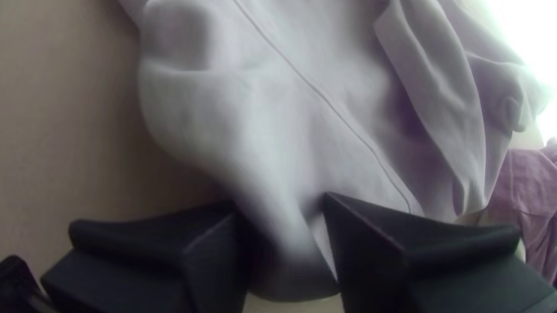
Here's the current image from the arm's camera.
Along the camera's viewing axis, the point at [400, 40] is 5.2 in out.
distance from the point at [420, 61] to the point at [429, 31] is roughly 1.0 in
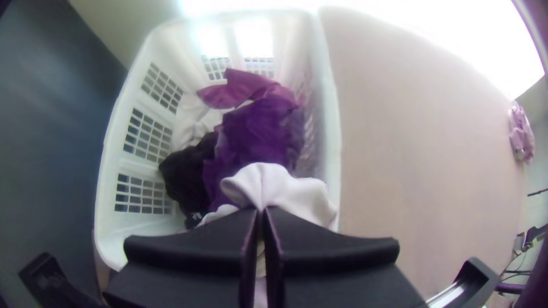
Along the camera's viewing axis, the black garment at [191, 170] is 16.3 in out.
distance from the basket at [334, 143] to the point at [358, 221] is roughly 4.5 in
